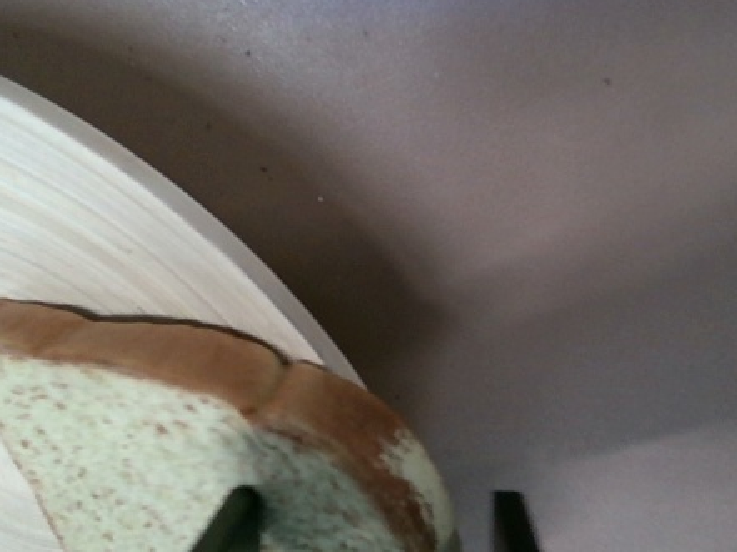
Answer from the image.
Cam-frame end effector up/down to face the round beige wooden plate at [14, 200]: Up.
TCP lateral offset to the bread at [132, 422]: Left 6.0 cm.
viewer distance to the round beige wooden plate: 15.2 cm.
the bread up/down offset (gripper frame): Up 2.8 cm.
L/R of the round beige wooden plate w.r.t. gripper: Left.
